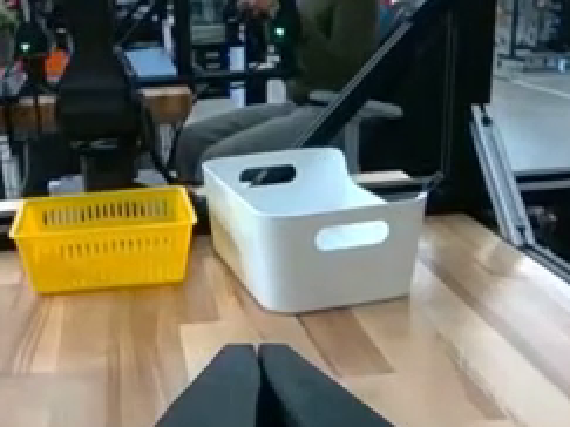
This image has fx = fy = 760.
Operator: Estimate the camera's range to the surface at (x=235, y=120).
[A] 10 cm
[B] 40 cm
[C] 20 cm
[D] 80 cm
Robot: D
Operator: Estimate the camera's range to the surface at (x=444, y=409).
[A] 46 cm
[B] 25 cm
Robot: A
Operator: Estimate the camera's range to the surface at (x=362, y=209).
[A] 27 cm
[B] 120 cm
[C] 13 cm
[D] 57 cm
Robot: D
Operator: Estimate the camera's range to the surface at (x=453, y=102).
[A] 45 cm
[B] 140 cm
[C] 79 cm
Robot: C
